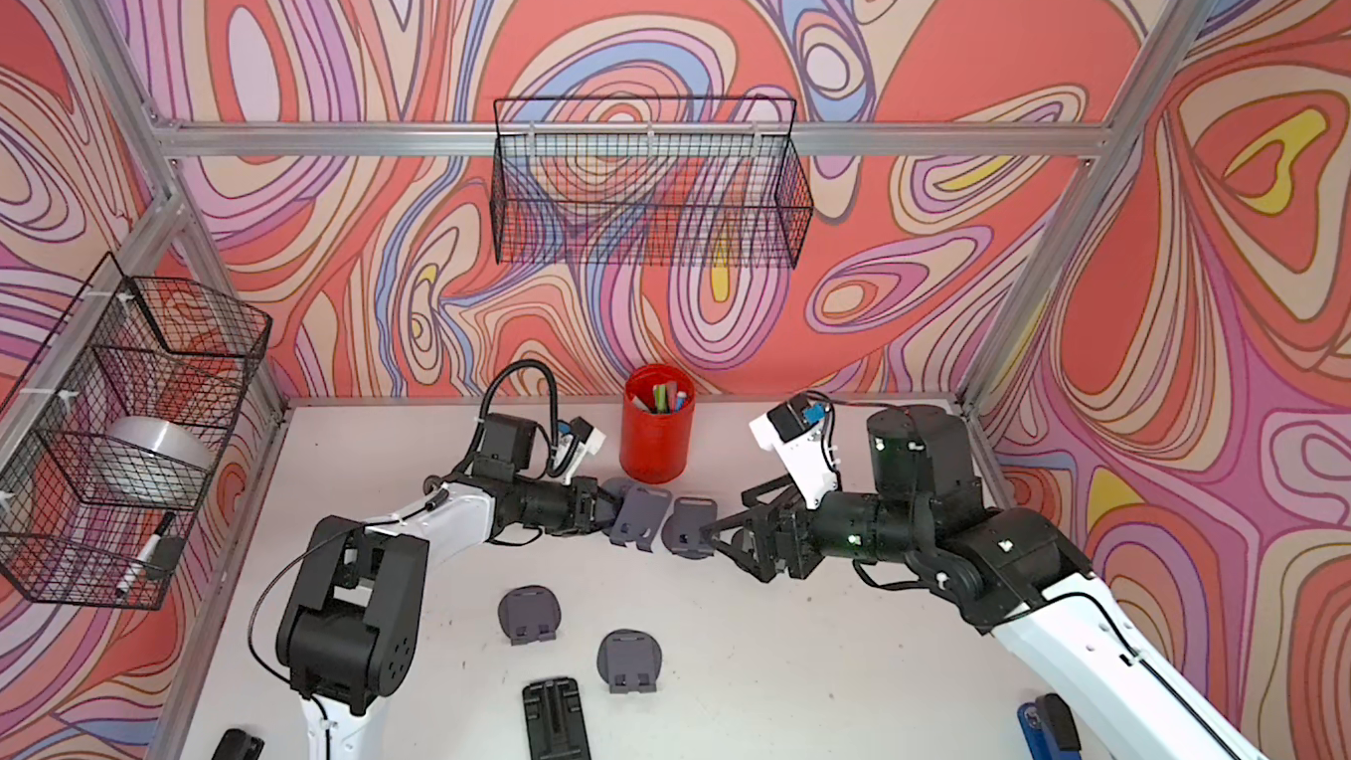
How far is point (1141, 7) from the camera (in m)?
0.814
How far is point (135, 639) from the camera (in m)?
0.889
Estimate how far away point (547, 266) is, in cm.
107.5
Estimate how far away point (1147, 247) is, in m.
0.853
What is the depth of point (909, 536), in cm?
56.8
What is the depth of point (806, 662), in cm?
93.9
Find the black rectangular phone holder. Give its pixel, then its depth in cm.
(553, 708), 87.1 cm
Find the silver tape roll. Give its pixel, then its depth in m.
(160, 463), 0.710 m
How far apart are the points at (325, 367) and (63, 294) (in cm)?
46.5
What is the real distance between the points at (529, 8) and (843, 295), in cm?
59.8
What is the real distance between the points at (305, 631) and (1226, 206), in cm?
99.4
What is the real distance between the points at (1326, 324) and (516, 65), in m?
0.859
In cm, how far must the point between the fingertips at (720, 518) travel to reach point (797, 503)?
10.4
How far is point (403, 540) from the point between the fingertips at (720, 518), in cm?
30.2
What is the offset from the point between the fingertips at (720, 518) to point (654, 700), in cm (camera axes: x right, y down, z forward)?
-4.6, 23.8, 19.8
